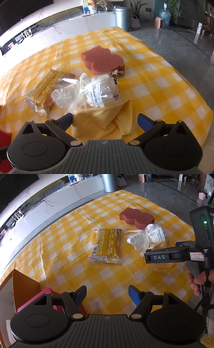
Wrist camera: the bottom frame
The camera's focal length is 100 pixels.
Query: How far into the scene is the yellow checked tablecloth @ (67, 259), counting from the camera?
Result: 298 millimeters
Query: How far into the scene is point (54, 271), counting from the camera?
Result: 286 millimeters
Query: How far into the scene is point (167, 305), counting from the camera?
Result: 64 millimeters
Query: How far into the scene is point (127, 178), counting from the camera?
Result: 1616 millimeters
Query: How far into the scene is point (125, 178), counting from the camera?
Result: 1632 millimeters
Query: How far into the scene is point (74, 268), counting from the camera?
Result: 279 millimeters
